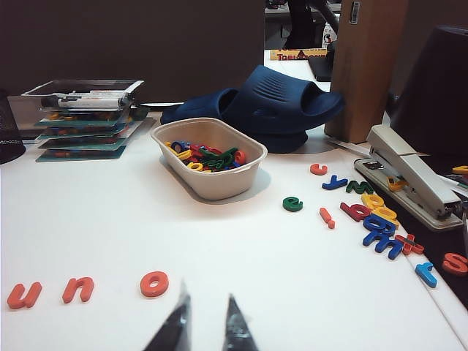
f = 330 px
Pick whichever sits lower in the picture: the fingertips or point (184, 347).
point (184, 347)
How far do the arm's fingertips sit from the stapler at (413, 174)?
35.1 cm
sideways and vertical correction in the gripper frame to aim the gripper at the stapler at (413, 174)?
20.1 cm right; 11.5 cm down
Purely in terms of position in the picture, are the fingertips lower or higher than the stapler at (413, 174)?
lower
